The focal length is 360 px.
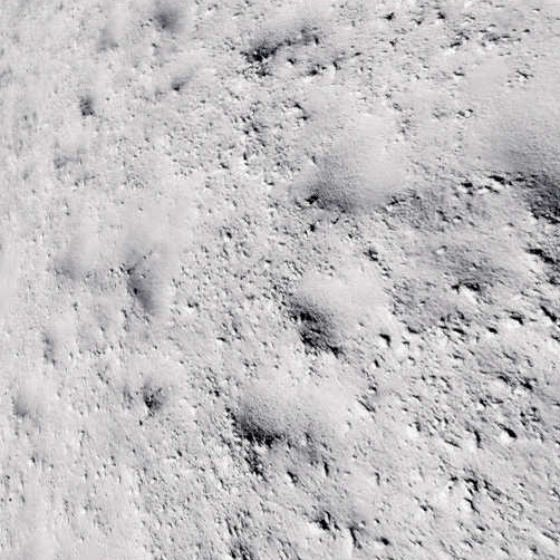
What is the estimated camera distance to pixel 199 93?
4.70m

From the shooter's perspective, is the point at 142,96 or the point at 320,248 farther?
the point at 142,96

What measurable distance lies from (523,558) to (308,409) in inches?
60.8

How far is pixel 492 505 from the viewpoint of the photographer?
7.50 feet

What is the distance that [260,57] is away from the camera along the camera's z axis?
431cm

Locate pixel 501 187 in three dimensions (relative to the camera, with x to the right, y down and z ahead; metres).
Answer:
(1.58, -0.65, 2.76)

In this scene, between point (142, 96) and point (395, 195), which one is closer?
point (395, 195)

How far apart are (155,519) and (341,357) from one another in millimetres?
2506

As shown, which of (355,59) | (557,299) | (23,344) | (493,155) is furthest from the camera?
(23,344)

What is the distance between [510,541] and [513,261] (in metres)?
1.75

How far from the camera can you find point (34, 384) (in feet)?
16.1

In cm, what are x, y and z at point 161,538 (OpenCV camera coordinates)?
(-116, 252, 328)

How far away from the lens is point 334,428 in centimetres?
283

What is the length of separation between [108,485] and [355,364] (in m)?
3.12

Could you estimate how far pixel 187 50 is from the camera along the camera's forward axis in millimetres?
5055

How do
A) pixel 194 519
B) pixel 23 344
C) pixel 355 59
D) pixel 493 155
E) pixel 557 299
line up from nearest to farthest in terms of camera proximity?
pixel 557 299
pixel 493 155
pixel 194 519
pixel 355 59
pixel 23 344

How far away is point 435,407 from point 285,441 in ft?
4.00

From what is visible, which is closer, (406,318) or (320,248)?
(406,318)

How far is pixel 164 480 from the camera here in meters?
3.43

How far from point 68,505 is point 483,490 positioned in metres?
4.38

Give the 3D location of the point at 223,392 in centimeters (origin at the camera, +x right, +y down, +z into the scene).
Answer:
(-56, 109, 338)

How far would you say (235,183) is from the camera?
3993mm

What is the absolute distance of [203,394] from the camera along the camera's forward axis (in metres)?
3.48
